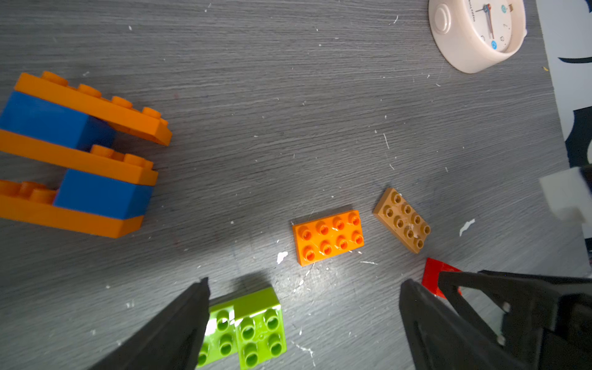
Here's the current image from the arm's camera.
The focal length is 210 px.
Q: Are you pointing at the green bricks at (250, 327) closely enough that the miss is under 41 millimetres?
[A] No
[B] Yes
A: A
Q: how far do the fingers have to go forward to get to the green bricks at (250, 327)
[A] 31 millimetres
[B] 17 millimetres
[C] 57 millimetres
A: B
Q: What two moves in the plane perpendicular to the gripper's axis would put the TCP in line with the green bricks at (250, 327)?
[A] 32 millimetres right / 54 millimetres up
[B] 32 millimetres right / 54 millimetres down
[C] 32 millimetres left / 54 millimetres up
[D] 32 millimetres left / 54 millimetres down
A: D
